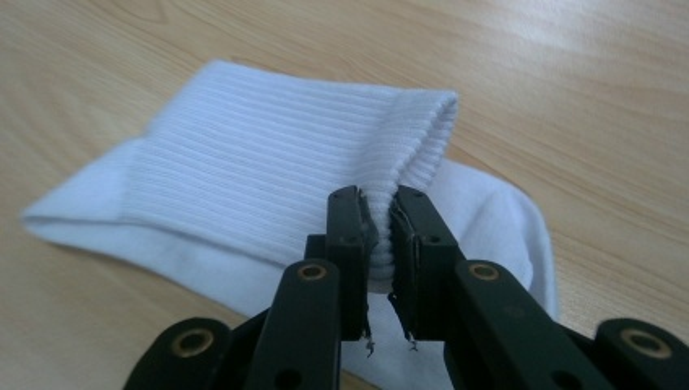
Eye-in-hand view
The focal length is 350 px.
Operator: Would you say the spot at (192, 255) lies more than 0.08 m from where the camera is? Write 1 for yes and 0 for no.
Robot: 1
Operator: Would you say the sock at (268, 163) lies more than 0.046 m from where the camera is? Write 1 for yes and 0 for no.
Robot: 1
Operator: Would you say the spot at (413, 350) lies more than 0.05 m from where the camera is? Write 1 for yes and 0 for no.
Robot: 1
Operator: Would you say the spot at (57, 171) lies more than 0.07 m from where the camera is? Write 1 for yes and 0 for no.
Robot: 1
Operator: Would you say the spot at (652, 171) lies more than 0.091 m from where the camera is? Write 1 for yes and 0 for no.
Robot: 1
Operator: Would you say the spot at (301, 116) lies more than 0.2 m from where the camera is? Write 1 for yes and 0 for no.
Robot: 0
